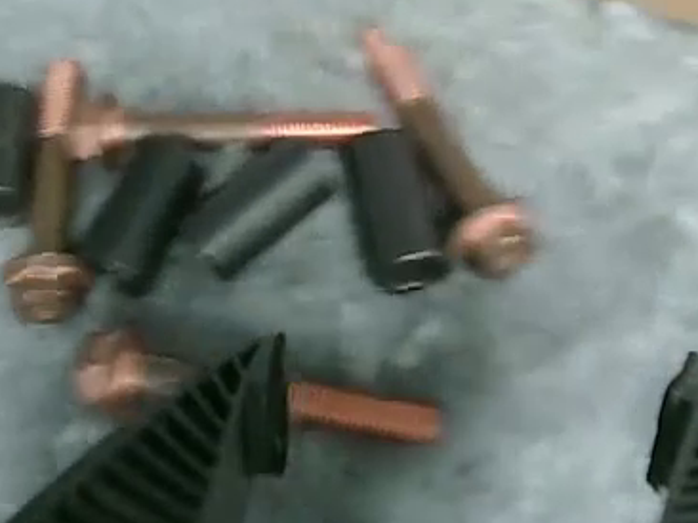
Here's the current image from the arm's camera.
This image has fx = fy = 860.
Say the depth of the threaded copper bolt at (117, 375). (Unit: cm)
17.6
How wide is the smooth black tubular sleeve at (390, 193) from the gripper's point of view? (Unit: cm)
1.7
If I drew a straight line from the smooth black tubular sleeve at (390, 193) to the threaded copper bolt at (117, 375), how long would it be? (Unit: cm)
6.9
